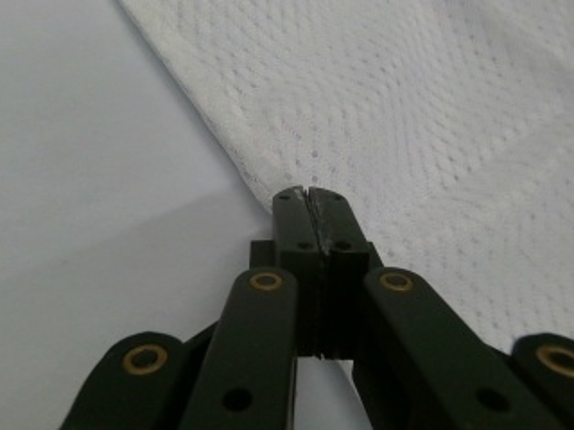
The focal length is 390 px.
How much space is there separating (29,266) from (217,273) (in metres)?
0.047

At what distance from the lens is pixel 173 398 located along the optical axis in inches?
2.06

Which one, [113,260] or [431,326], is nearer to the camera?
[431,326]

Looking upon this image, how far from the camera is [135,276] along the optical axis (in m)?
0.099

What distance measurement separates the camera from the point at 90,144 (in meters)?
0.107

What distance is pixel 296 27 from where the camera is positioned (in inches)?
5.73

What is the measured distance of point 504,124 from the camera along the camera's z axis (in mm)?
170

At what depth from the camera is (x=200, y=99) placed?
0.114 metres

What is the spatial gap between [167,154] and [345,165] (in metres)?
0.055

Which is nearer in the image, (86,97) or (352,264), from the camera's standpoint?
(352,264)

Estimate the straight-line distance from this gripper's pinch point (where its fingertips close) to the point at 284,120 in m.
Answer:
0.036

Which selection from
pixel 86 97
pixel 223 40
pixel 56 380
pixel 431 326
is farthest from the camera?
pixel 223 40

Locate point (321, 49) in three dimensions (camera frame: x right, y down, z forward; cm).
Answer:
(1.3, -6.3, 14.7)

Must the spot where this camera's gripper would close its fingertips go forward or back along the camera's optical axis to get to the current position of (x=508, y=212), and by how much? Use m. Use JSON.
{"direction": "forward", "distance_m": 0.035}

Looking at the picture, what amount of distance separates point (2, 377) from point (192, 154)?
73 millimetres

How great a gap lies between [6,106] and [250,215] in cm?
7.5

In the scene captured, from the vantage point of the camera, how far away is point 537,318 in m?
0.130

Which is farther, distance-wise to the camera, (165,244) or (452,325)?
(165,244)

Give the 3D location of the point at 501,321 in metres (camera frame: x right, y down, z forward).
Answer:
(0.066, 0.033, 0.124)

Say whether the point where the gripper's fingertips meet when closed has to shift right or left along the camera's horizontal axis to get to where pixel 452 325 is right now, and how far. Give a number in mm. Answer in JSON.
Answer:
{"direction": "right", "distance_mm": 22}

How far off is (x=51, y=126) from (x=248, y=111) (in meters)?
0.056

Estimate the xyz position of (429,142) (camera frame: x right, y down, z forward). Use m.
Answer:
(0.054, -0.028, 0.151)

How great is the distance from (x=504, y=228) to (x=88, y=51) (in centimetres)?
15.3

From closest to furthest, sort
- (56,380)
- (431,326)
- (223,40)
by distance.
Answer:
(431,326)
(56,380)
(223,40)

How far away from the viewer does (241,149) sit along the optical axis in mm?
106

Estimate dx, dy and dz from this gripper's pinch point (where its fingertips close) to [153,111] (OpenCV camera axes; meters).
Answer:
(-0.045, -0.038, 0.004)

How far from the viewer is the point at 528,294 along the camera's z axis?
13.3 centimetres
